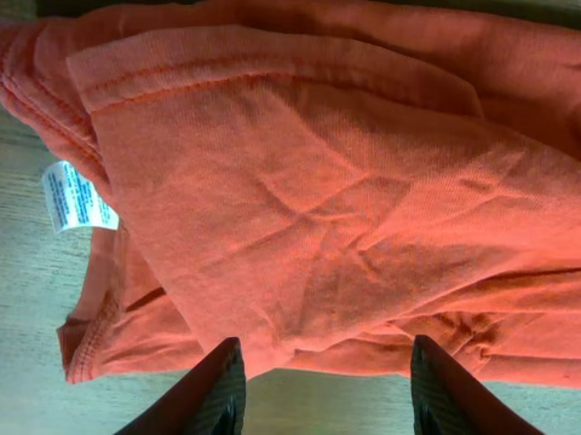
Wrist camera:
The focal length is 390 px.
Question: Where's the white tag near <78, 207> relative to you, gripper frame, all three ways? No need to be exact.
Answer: Left by 10 cm, up by 1 cm, forward by 7 cm

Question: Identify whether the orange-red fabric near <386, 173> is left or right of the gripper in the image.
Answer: Right

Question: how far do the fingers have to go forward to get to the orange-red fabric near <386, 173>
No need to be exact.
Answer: Roughly 4 cm

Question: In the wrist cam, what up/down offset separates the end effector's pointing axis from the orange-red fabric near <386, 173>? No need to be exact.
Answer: Up by 3 cm

